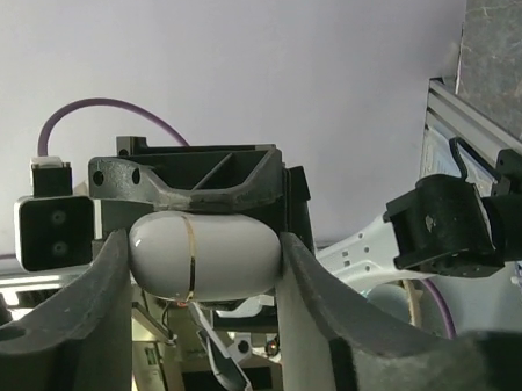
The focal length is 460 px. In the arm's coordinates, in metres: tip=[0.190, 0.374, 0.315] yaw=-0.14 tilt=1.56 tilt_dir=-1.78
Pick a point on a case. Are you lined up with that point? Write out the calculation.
Case: pixel (200, 258)
Spot straight below the gripper: right of the picture
Error right in the picture ≈ -0.012 m
Error up in the picture ≈ 0.015 m
Picture right, in the arm's axes = (cos(yaw), sin(yaw)) = (cos(-0.14), sin(-0.14)) = (0.990, -0.140)
Picture up, in the arm's axes = (-sin(yaw), cos(yaw)) = (0.140, 0.990)
Move = error right * picture right + error up * picture up = -0.012 * (0.990, -0.140) + 0.015 * (0.140, 0.990) = (-0.010, 0.017) m
Goal = tip + move = (0.190, 0.374) + (-0.010, 0.017) = (0.180, 0.391) m
Length of the move = sqrt((-0.010)^2 + 0.017^2) = 0.01972 m
Lined up (within 0.02 m)? 0.01972 < 0.02, so yes
